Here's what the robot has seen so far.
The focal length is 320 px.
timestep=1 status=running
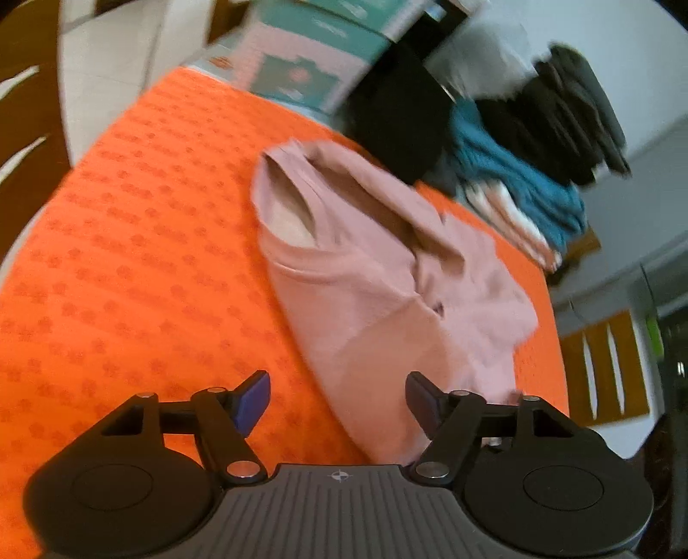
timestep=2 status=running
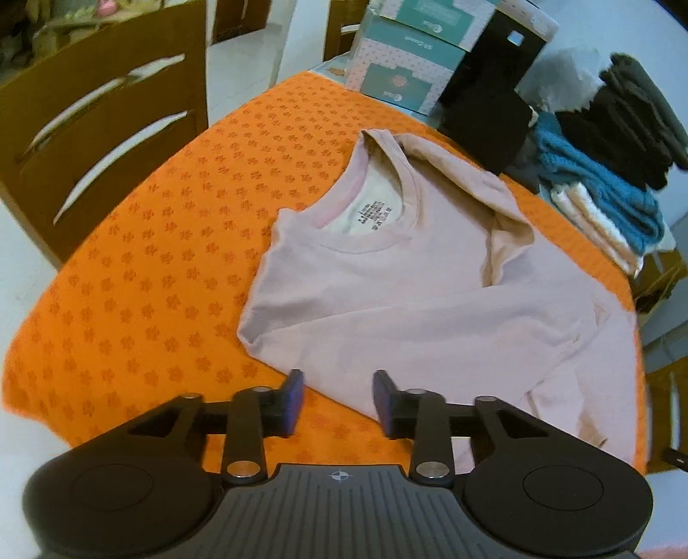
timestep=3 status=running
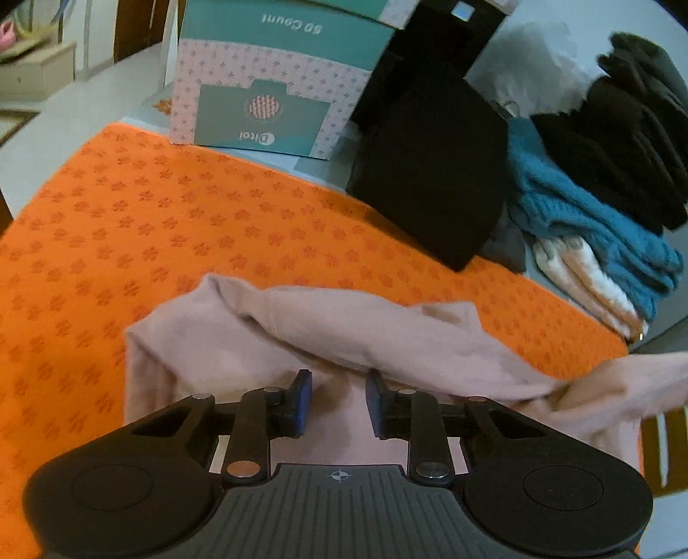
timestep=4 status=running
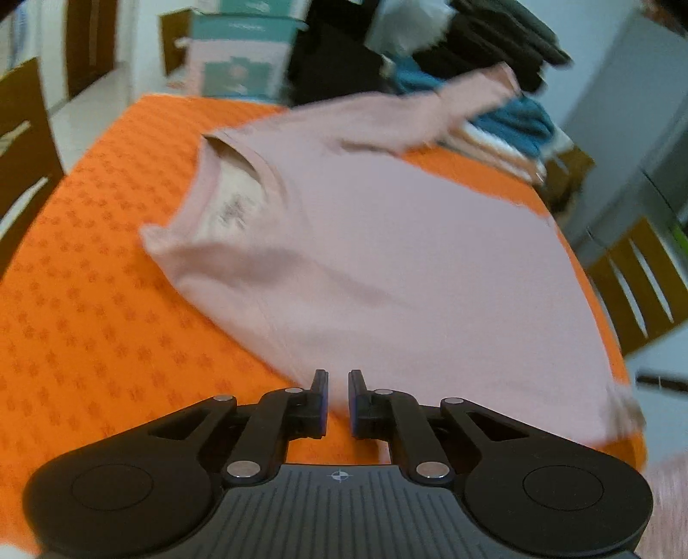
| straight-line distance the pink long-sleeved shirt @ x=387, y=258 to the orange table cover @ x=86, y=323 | 26.2 cm |
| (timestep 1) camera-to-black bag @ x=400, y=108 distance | 38.8 cm |
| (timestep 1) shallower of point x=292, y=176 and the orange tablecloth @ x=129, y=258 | the orange tablecloth @ x=129, y=258 |
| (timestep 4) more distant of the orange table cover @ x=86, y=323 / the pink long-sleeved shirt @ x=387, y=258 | the pink long-sleeved shirt |
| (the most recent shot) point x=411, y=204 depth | 36.2 cm |
